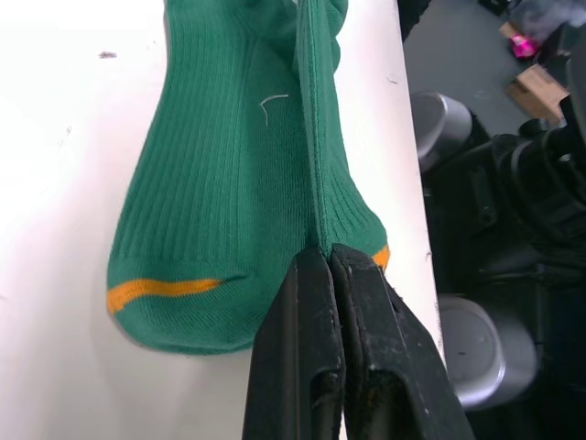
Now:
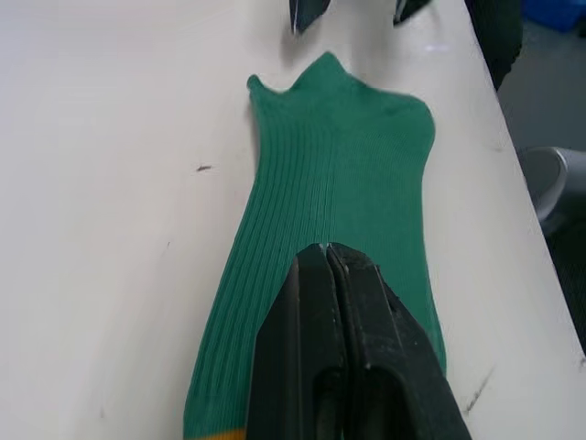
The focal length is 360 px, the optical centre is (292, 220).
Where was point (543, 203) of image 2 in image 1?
[424, 143]
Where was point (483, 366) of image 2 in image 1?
hidden
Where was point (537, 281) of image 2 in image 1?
[408, 192]
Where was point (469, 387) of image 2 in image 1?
hidden
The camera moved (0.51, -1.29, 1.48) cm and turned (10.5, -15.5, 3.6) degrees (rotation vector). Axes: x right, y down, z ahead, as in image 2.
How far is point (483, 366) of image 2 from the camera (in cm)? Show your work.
In image 1: hidden, so can't triangulate
Estimated depth ≈ 12.4 cm
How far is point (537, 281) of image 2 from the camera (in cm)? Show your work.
In image 1: (408, 192)
Lens distortion: small
Without the rotation = (408, 192) rotated by (-10.5, 15.5, -3.6) degrees = (529, 248)
Parallax in y = 248 − 281 = -33 px
Pixels from centre = 248 − 220 = 28 px
Depth = (focal length × move down − pixels from centre × move ahead) / parallax = (360 × (-1.29) − 28 × 1.48) / (-33) = (-464.4 − 41.44) / (-33) = -505.84 / (-33) = 15.3 cm
